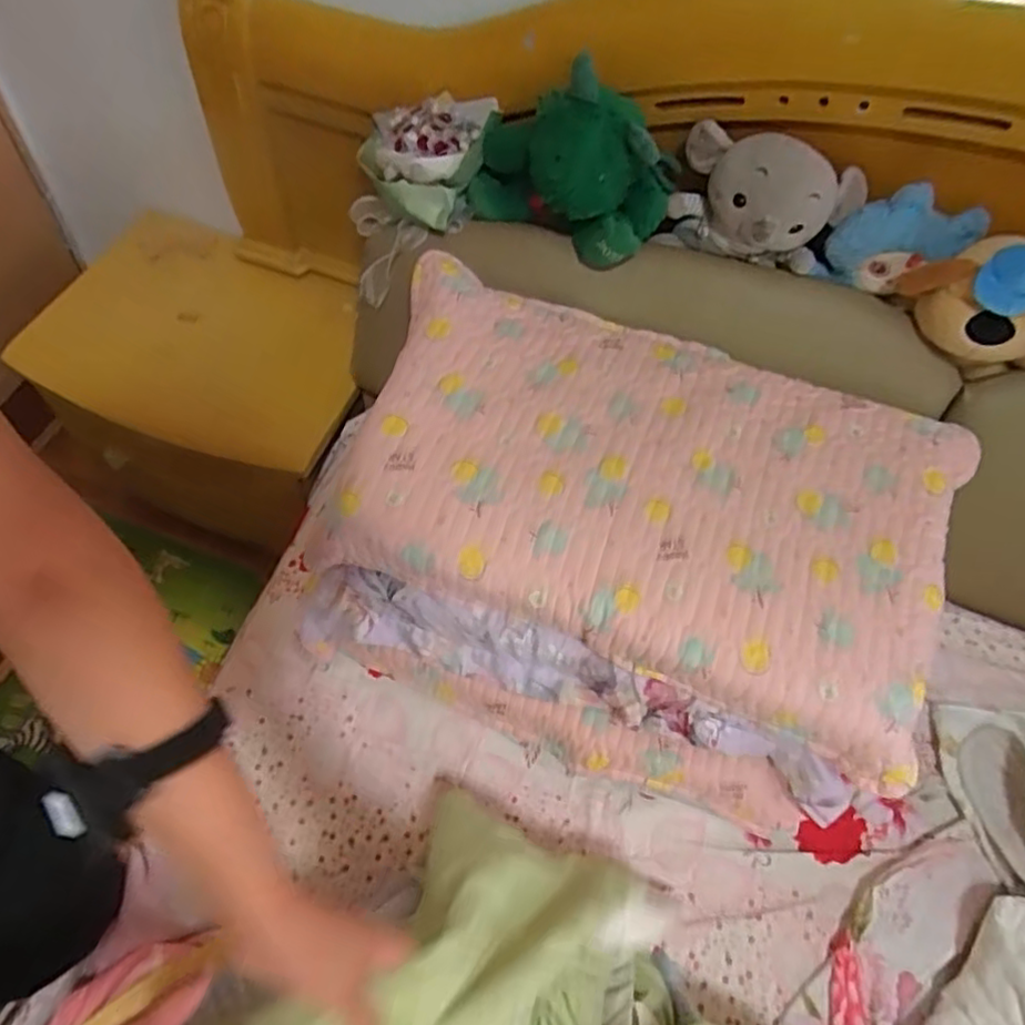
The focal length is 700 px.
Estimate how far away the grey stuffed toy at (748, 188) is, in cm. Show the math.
Opposite edges: (684, 154), (868, 198)
Real span ≈ 21.7 cm
Span in the image = √((868 - 684)² + (198 - 154)²) = 189 px
Depth = focal length · real span / span in the image = 700 · 21.7 / 189 = 80.4 cm
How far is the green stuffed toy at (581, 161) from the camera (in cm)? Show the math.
Opposite edges: (475, 218), (612, 88)
Real span ≈ 22.2 cm
Span in the image = √((612 - 475)² + (218 - 88)²) = 189 px
Depth = focal length · real span / span in the image = 700 · 22.2 / 189 = 82.2 cm
